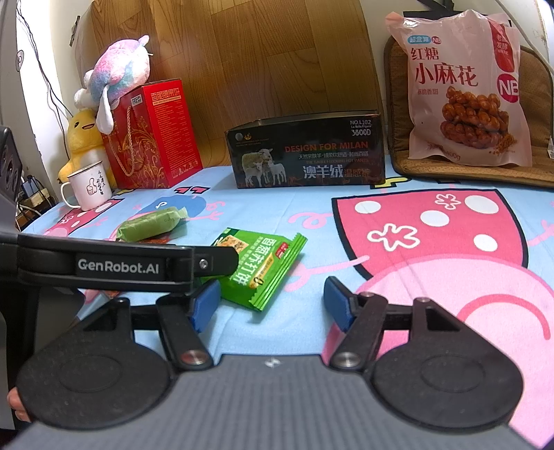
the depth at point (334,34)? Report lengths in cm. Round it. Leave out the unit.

32

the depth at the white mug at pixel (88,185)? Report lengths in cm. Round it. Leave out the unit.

43

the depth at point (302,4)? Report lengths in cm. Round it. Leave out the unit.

31

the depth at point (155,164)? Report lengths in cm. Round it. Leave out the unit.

43

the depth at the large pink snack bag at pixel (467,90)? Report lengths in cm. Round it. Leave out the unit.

24

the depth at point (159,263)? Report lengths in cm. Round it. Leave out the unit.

10

